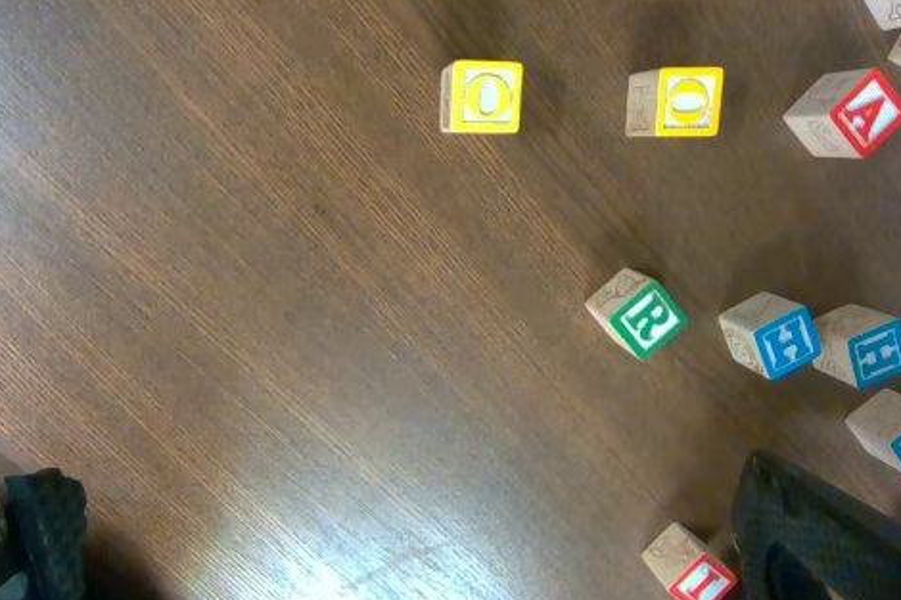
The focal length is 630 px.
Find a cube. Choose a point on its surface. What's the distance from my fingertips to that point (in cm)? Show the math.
Where the fingertips would meet: pixel (383, 501), depth ≈ 9.5 cm
Cube: pixel (671, 91), depth ≈ 27.7 cm
Ahead = object depth - fingertip depth = 27.7 - 9.5 = 18.2 cm
Right of the fingertips ≈ 12.7 cm
Down from the fingertips ≈ -11.9 cm
Total distance = √(ahead² + right² + down²) = √(18.2² + 12.7² + (-11.9)²) = 25.2 cm
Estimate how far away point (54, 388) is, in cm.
31.3
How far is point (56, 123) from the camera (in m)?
0.286
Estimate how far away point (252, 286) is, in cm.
31.1
